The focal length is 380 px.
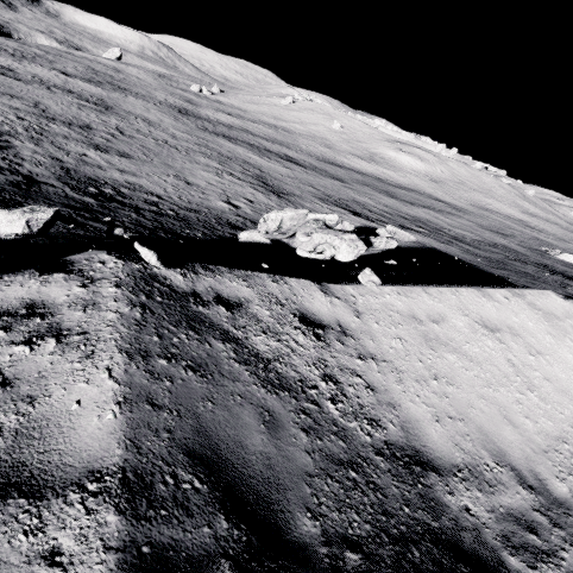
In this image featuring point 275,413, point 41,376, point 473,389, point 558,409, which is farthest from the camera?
point 558,409

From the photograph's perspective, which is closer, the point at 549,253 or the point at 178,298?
the point at 178,298

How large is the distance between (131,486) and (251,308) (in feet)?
9.88

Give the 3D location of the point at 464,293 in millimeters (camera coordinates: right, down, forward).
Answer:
(3849, 121, 8179)

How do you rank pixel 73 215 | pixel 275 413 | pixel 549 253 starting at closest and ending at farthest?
pixel 275 413, pixel 73 215, pixel 549 253

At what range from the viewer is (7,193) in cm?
1705

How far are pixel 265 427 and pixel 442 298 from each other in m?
5.27

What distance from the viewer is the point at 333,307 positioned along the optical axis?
6400 mm

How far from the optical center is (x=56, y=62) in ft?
237

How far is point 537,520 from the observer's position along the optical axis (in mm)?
4700

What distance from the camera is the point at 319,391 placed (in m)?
4.89

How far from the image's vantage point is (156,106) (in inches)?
2495

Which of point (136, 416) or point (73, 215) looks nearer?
point (136, 416)

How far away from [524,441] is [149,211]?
20.1 metres

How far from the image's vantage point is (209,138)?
171 ft

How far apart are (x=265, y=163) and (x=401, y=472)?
4811 centimetres

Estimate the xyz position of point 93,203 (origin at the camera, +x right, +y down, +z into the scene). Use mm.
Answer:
(-9897, -4290, 19473)

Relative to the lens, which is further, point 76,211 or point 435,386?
point 76,211

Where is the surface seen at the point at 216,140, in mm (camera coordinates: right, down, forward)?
(-9690, -20460, 52132)

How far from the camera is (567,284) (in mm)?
35641

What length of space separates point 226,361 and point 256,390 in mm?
481

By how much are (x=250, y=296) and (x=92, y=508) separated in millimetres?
3456

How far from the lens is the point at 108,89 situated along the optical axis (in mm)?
62622
